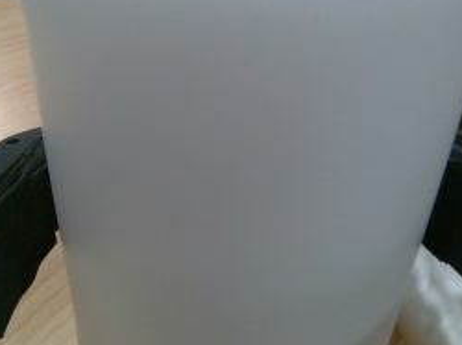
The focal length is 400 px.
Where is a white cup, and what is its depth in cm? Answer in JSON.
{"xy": [255, 61], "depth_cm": 4.8}
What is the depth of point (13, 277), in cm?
7.7
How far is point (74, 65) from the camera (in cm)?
5.6
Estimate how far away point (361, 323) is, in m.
0.07
